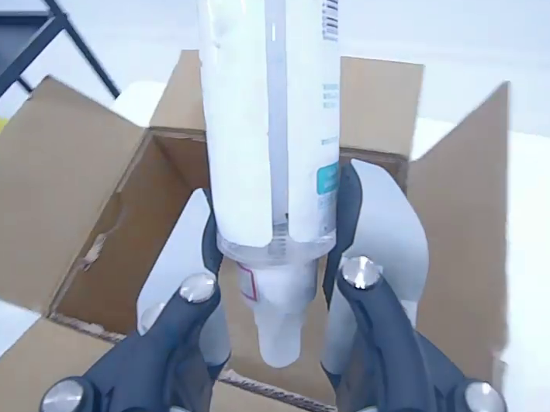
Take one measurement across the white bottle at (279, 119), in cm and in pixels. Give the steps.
Physical size ≈ 3.5 cm
Opposite edges: (205, 119), (338, 119)
Size in pixels = 338 - 205 = 133 px
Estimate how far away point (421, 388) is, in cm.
6.5
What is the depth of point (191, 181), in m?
0.51
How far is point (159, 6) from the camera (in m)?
2.07
